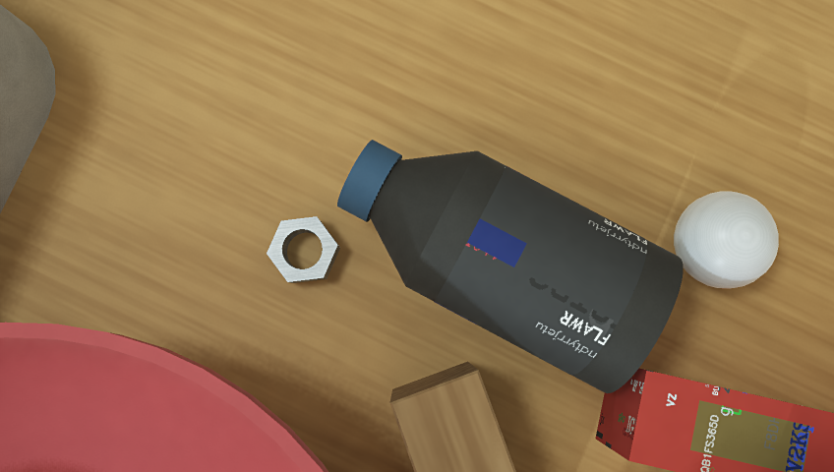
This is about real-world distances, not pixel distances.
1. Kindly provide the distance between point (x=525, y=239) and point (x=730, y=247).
Roughly 8.5 centimetres
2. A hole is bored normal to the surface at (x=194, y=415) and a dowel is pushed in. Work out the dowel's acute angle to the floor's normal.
Roughly 49°
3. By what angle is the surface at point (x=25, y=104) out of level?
Roughly 90°
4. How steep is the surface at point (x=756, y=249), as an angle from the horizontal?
Roughly 21°
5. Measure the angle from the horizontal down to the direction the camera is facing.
Roughly 84°
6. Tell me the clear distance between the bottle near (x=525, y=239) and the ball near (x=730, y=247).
Roughly 0.7 centimetres
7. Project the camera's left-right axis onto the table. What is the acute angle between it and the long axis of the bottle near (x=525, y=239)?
Roughly 28°
